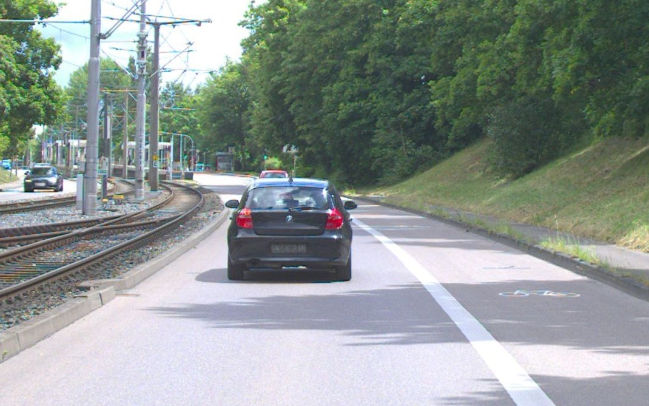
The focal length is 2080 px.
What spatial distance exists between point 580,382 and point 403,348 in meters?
3.20

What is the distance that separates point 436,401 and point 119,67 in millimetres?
50098

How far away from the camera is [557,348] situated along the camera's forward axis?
707 inches

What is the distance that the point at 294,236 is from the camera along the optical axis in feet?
90.3

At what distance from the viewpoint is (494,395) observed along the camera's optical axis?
1422 centimetres

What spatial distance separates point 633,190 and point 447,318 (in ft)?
94.6

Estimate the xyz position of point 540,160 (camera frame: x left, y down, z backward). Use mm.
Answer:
(-7619, -1492, -73064)

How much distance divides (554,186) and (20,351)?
4821 cm

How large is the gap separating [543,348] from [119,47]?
46.4 meters

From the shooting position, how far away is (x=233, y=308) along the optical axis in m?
23.1

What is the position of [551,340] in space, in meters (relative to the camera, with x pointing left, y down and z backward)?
(-2.06, 1.24, -18.82)

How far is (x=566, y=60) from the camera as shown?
65521mm

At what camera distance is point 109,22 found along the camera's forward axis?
63211 millimetres

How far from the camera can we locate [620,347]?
59.1ft

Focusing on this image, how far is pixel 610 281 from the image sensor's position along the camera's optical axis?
28.9 metres

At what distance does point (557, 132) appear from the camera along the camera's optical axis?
7289 cm

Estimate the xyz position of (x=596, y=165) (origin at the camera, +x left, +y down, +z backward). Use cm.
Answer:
(-836, -114, -6373)
